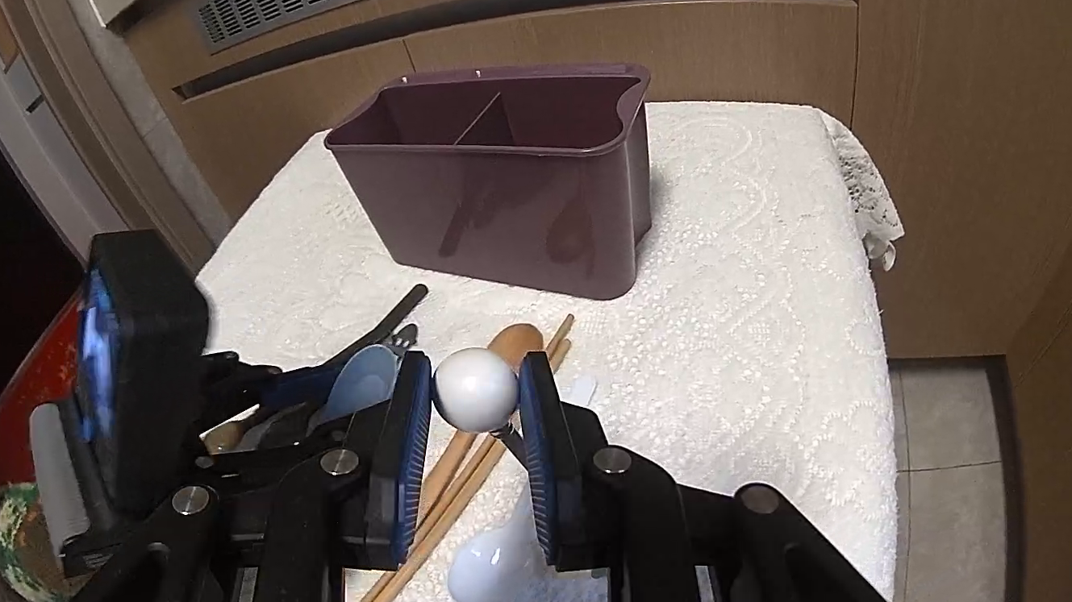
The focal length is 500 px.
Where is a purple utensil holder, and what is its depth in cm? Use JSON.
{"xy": [502, 198], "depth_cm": 25.4}
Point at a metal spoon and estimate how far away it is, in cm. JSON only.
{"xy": [475, 389], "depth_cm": 11.1}
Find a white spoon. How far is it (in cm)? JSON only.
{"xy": [490, 569], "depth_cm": 18.3}
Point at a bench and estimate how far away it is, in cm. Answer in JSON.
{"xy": [760, 255], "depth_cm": 26.3}
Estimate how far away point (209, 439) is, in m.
0.270
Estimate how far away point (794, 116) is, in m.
0.348
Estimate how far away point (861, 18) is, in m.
0.290
